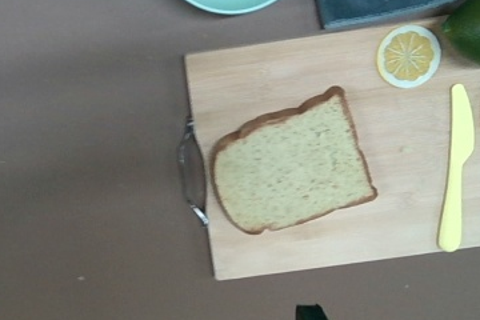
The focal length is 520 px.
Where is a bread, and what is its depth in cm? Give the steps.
Location: (292, 167)
Opposite edges: (213, 189), (358, 141)
Apparent size = sqrt((358 - 213)**2 + (189 - 141)**2) = 153 px
Physical size ~ 14.1 cm
Distance from the camera = focal length * physical size / apparent size = 520 * 14.1 / 153 = 47.9 cm
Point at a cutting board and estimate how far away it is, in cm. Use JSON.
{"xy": [236, 84], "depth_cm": 47.9}
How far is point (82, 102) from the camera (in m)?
0.493
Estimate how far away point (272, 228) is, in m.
0.501
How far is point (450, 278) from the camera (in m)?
0.543
